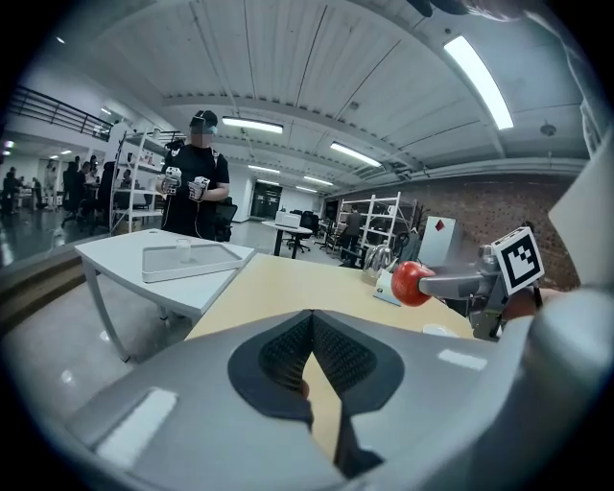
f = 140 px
**what is distance between the spot at pixel (351, 186) and the apple at pixel (412, 283)
Use feet. A rough figure will do. (Use 'not visible' if it's out of view.)**
19

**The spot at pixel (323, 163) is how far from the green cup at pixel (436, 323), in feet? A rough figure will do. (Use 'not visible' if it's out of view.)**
not visible

